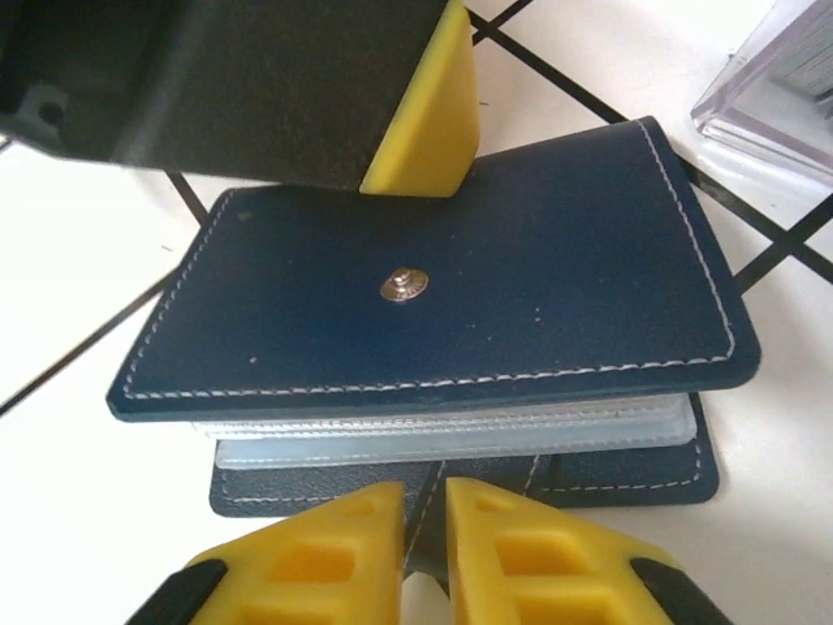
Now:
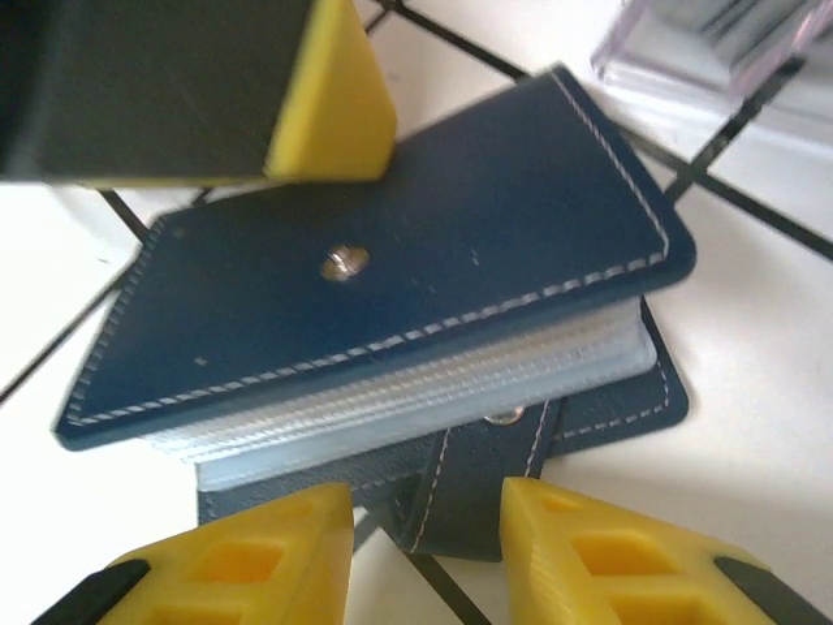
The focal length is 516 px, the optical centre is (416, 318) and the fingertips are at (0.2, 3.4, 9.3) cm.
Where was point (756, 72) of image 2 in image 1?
out of view
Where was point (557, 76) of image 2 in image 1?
[647, 130]
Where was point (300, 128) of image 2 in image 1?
[400, 151]
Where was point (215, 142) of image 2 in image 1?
[318, 152]
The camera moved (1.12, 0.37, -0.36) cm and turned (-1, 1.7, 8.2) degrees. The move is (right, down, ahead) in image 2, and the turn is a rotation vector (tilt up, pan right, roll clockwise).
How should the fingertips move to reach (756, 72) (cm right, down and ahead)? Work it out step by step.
Same point in image 1: out of view, so can't triangulate
Estimated depth ≈ 10.9 cm
Right of the camera ≈ 7.3 cm
Down from the camera ≈ -5.3 cm
From the fingertips = (right, down, depth) - fingertips = (7.3, -5.3, 10.9) - (0.2, 3.4, 9.3) = (7.1, -8.7, 1.6) cm
Would closing now pinch that exact spot? no
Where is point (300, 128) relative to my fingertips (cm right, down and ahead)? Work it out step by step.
Same point in image 1: (400, 151)
Lens distortion: small
With the camera's turn undone = (400, 151) rotated by (1, -1.7, -8.2) degrees = (360, 146)
Shift in x = 360 - 300 = 60 px
Pixels from centre = 360 - 416 = -56 px
Depth = (focal length × move right - pixels from centre × move ahead) / shift = (516 × 1.12 - (-56) × (-0.36)) / 60 = (577.92 - 20.16) / 60 = 557.76 / 60 = 9.3 cm
Right of the camera = (x - centre x) × depth / focal length = (300 - 416) × 9.3 / 516 = -2.1 cm
Down from the camera = (y - centre y) × depth / focal length = (128 - 318) × 9.3 / 516 = -3.4 cm
From the fingertips = (right, down, depth) - fingertips = (-2.1, -3.4, 9.3) - (0.2, 3.4, 9.3) = (-2.3, -6.8, 0.0) cm
Would closing now pinch that exact spot? no
